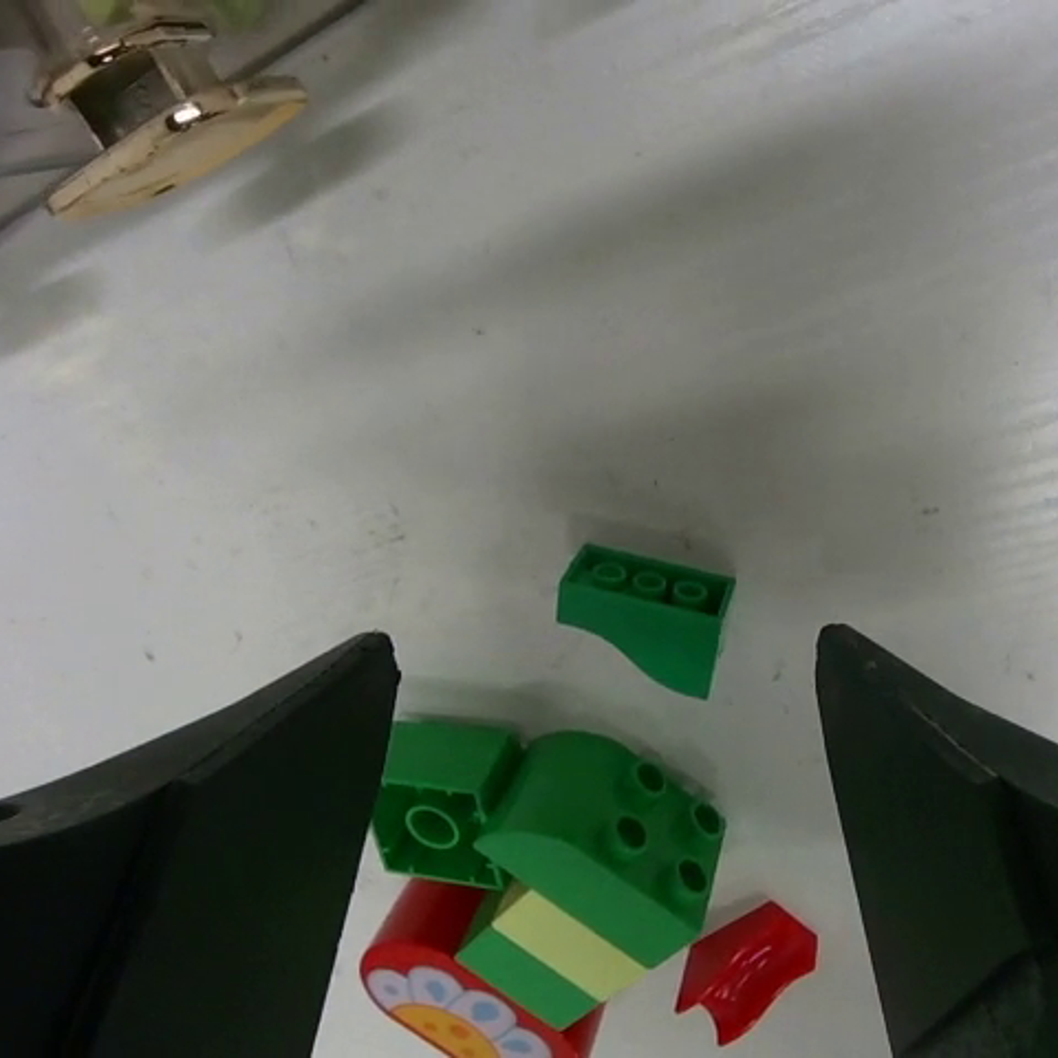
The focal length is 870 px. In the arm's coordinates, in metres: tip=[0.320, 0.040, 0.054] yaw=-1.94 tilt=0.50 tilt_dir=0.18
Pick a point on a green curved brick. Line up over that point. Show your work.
Green curved brick: at (657, 611)
Going straight down, the gripper lands at: (631, 602)
Offset right in the picture ≈ 0.006 m
Offset up in the picture ≈ -0.001 m
Picture right, in the arm's axes = (cos(yaw), sin(yaw)) = (cos(-1.94), sin(-1.94)) = (-0.361, -0.933)
Picture up, in the arm's axes = (-sin(yaw), cos(yaw)) = (0.933, -0.361)
Move = offset right · picture right + offset up · picture up = 0.006 · (-0.361, -0.933) + (-0.001) · (0.933, -0.361) = (-0.003, -0.005) m
Goal = tip + move = (0.320, 0.040) + (-0.003, -0.005) = (0.317, 0.035) m
Distance to move = √((-0.003)² + (-0.005)²) = 0.006 m
Lined up already (within 0.02 m)? 0.006 < 0.02, so yes
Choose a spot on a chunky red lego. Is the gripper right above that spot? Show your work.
Chunky red lego: at (741, 968)
Going straight down, the gripper lands at: (631, 602)
Offset right in the picture ≈ 0.024 m
Offset up in the picture ≈ -0.106 m
Picture right, in the arm's axes = (cos(yaw), sin(yaw)) = (cos(-1.94), sin(-1.94)) = (-0.361, -0.933)
Picture up, in the arm's axes = (-sin(yaw), cos(yaw)) = (0.933, -0.361)
Move = offset right · picture right + offset up · picture up = 0.024 · (-0.361, -0.933) + (-0.106) · (0.933, -0.361) = (-0.108, 0.016) m
Goal = tip + move = (0.320, 0.040) + (-0.108, 0.016) = (0.212, 0.056) m
Distance to move = √((-0.108)² + 0.016²) = 0.109 m
Lined up (within 0.02 m)? 0.109 ≥ 0.02, so no
